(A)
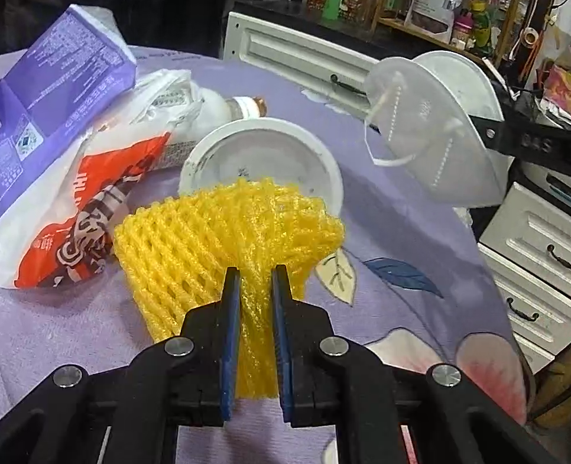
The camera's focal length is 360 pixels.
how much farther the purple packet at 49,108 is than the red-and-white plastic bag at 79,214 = 4.3 cm.
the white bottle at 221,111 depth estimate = 25.6 cm.
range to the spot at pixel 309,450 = 14.6 cm.
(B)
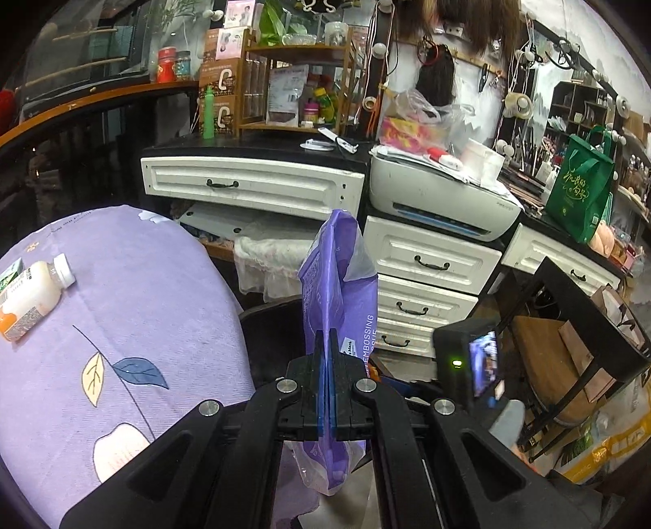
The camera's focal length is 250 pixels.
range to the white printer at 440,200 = 52.5 cm.
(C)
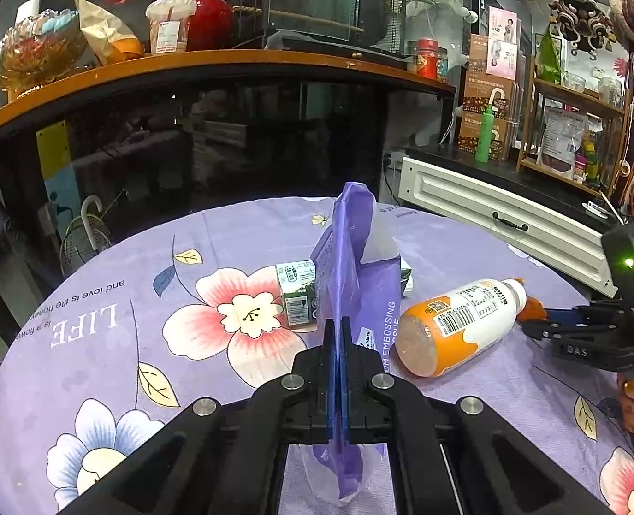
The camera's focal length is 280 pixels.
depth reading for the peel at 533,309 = 22.7 cm.
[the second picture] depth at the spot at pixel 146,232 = 28.4 cm.
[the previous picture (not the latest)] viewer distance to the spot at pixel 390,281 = 73.1 cm.
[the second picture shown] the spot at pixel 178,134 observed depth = 98.5 cm.
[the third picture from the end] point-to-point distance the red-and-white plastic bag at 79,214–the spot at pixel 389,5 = 99.4 cm.
